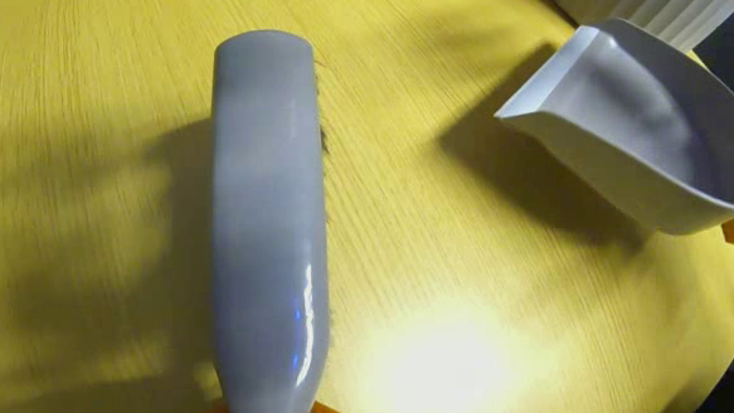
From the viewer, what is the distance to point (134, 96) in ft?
0.601

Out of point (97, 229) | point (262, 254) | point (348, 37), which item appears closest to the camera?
point (262, 254)

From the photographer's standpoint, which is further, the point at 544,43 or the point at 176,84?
the point at 544,43

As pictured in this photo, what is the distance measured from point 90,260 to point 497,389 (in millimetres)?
215

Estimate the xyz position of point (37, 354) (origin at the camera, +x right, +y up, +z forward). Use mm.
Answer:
(-147, -78, 126)

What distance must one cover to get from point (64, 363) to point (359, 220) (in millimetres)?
160

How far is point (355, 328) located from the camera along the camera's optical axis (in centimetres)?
17.4

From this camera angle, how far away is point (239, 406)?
0.299 feet

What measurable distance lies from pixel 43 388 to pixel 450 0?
1.292 ft

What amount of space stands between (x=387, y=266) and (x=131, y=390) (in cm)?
13.4

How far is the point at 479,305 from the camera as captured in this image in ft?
0.639

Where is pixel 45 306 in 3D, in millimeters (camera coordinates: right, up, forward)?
(-145, -52, 136)

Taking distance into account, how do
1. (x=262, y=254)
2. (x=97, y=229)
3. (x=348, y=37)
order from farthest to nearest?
1. (x=348, y=37)
2. (x=97, y=229)
3. (x=262, y=254)

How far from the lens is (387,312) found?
0.181 meters

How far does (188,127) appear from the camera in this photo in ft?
0.612

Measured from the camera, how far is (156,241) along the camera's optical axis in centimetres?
16.3

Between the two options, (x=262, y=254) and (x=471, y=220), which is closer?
(x=262, y=254)

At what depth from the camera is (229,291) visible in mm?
99

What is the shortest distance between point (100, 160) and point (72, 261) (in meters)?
0.060

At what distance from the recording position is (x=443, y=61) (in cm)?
25.1

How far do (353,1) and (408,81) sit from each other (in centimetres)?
8.5

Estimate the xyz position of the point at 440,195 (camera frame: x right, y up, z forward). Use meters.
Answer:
(0.039, 0.007, 0.209)

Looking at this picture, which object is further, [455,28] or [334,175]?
[455,28]
